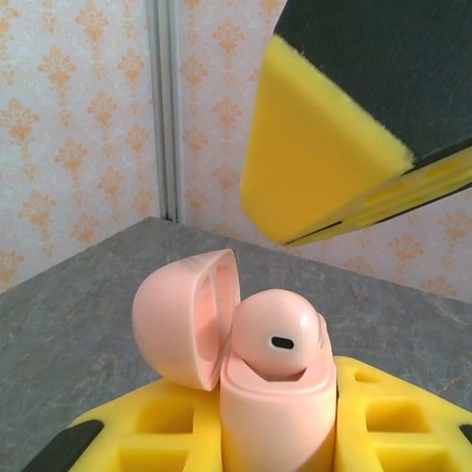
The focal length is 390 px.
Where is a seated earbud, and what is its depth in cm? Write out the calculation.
Position in the image: (275, 328)
Opposite edges: (232, 334), (320, 334)
Size in pixels = 320 - 232 = 88 px
Actual size ≈ 1.5 cm
Distance from the camera = focal length * actual size / size in pixels = 390 * 1.5 / 88 = 6.6 cm
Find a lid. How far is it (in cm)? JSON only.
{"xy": [186, 300], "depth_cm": 6.1}
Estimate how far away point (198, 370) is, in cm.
6.2
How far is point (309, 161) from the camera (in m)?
0.071
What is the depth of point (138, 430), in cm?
6.2
